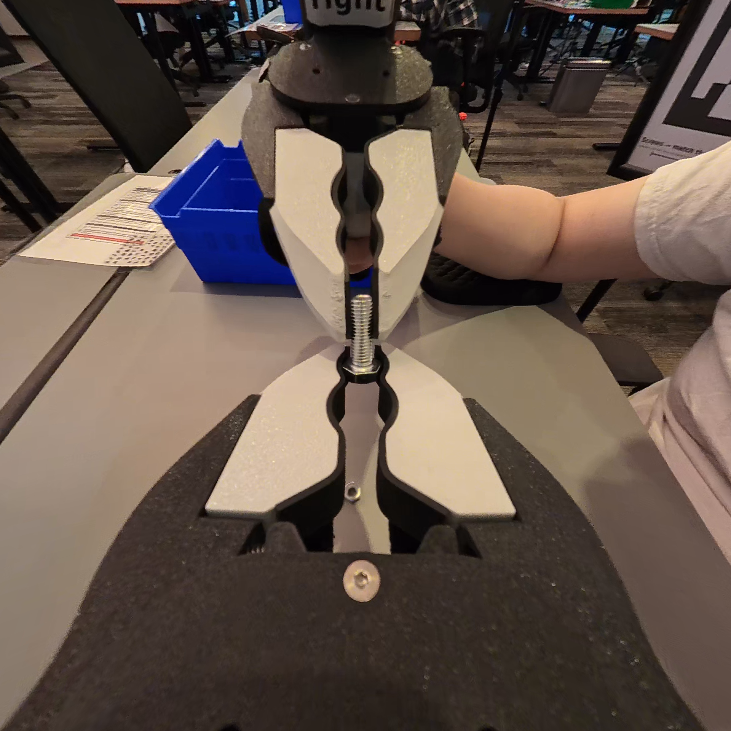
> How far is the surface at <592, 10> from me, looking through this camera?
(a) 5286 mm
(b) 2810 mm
(b)
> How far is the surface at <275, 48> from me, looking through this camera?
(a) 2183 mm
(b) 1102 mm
(b)
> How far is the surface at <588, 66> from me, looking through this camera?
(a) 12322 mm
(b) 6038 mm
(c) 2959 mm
(c)
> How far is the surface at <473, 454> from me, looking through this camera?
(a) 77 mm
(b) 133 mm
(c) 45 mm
(a)
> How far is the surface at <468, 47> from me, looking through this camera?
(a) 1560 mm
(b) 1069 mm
(a)
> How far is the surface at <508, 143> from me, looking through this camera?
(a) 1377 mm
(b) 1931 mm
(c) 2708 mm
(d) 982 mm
(c)
